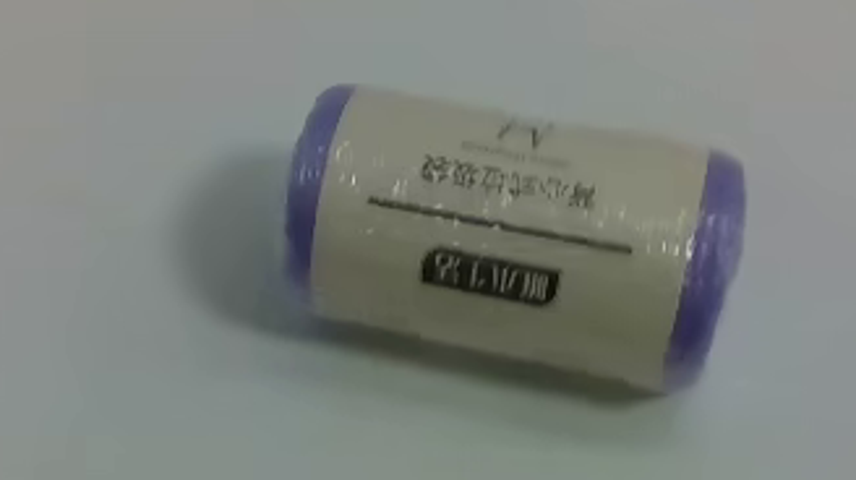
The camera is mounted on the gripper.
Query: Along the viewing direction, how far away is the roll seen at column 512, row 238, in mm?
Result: 400 mm
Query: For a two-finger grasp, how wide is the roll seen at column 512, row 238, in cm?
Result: 6.3 cm
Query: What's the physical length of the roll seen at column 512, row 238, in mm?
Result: 114 mm
